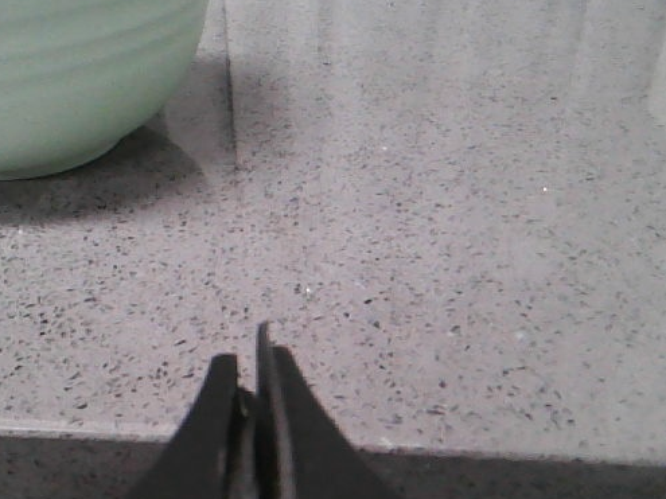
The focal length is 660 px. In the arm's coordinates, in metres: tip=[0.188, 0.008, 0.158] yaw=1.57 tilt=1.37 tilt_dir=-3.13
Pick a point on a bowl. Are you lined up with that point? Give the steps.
Bowl: pixel (3, 62)
Where the gripper would land, going straight down: below the image
Offset right in the image ~ -0.080 m
Offset up in the image ~ 0.131 m
Image right, in the arm's axes = (cos(yaw), sin(yaw)) = (cos(1.57), sin(1.57)) = (0.001, 1.000)
Image up, in the arm's axes = (-sin(yaw), cos(yaw)) = (-1.000, 0.001)
Move = offset right * image right + offset up * image up = -0.080 * (0.001, 1.000) + 0.131 * (-1.000, 0.001) = (-0.131, -0.080) m
Target = tip + move = (0.188, 0.008) + (-0.131, -0.080) = (0.057, -0.072) m
Length of the move = sqrt((-0.131)**2 + (-0.080)**2) = 0.153 m
Lined up (within 0.02 m)? 0.153 >= 0.02, so no
